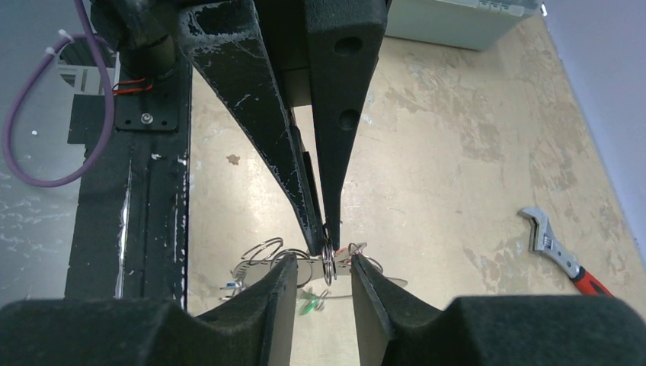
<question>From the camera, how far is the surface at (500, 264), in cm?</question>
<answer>Approximately 47.3cm</answer>
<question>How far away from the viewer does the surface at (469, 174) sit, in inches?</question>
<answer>Approximately 20.3in</answer>
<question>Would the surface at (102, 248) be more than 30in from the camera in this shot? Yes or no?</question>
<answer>No</answer>
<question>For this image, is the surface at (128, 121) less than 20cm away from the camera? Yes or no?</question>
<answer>No</answer>
